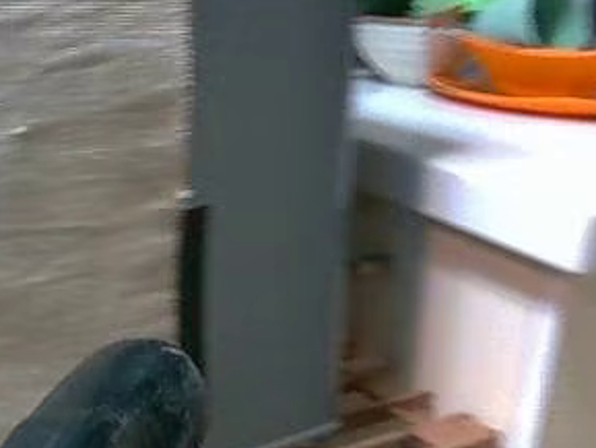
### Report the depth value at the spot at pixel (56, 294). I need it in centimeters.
Roughly 35.3 centimeters from the viewpoint.

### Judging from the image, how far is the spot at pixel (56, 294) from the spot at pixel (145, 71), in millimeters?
About 100 millimeters apart.

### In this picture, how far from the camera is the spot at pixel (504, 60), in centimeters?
Maybe 82.5 centimeters.

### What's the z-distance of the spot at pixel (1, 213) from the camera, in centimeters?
33.3 centimeters.

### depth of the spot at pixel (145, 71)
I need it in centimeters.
I'd say 34.8 centimeters.

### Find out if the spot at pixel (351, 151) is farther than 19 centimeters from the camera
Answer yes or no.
Yes.

